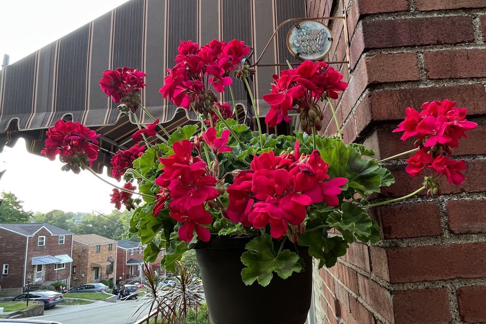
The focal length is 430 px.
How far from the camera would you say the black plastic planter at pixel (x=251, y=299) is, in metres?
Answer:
1.003
